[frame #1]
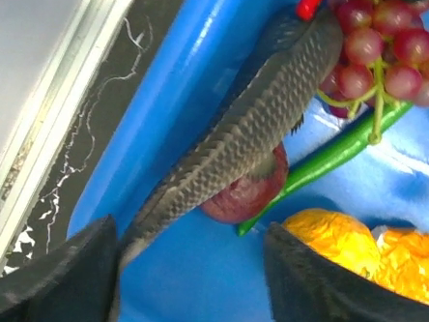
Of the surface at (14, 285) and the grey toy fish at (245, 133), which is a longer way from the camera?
grey toy fish at (245, 133)
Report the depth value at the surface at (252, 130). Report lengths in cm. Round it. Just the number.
17
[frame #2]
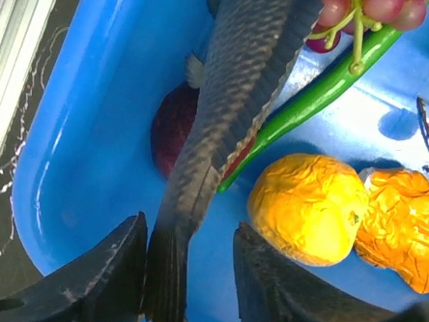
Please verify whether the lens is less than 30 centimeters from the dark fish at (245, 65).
Yep
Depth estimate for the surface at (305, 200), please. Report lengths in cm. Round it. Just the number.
21
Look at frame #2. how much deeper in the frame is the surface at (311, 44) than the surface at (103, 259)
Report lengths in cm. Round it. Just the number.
13
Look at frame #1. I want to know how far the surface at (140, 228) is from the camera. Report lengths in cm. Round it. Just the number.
15
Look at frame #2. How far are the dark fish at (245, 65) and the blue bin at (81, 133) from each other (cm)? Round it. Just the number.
6
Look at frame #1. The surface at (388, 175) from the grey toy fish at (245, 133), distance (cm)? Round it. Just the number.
14
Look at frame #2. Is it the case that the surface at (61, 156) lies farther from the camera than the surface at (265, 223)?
Nope
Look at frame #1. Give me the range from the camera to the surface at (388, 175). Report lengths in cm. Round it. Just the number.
27
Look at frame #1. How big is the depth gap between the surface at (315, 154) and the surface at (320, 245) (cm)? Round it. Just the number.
4
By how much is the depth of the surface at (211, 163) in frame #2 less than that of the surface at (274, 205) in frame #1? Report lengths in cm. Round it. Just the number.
15
